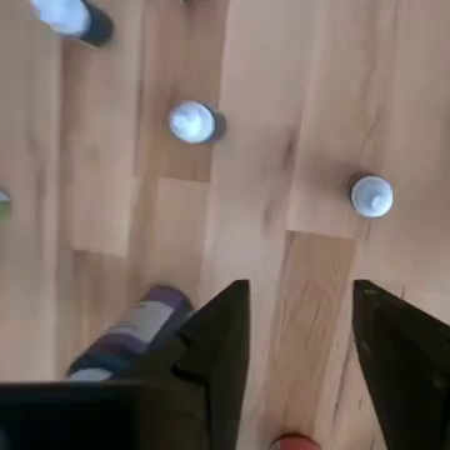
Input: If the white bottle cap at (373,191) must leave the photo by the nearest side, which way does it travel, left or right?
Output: right
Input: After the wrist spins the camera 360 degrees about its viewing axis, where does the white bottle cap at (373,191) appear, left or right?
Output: right
